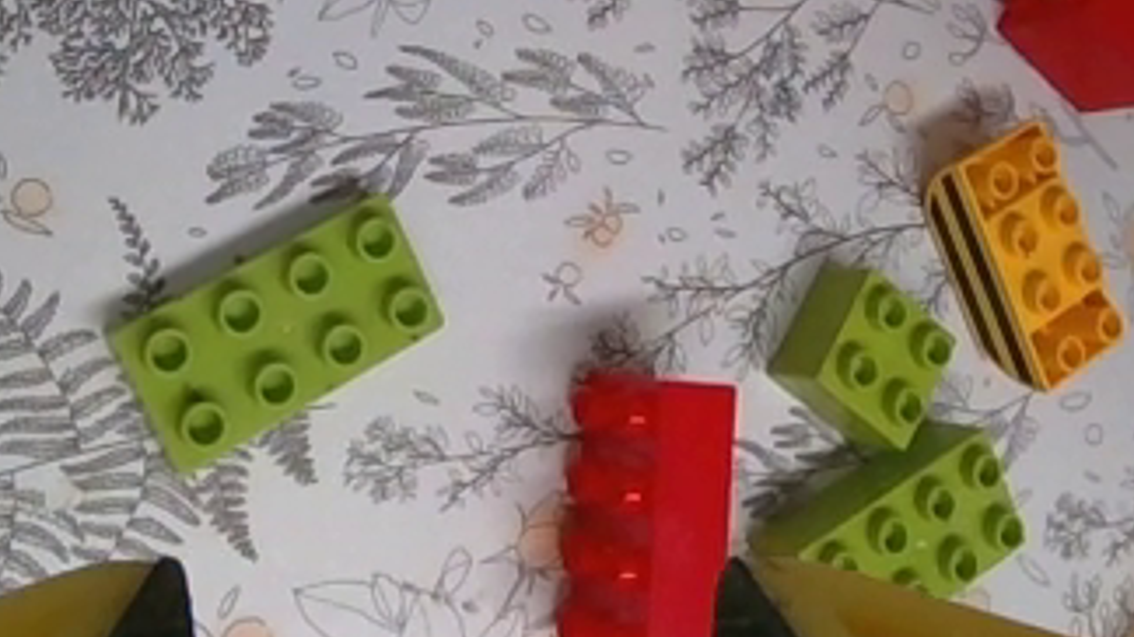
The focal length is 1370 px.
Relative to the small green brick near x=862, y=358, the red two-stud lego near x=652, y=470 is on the left in the image.
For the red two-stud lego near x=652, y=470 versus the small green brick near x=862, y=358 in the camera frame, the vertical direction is down.
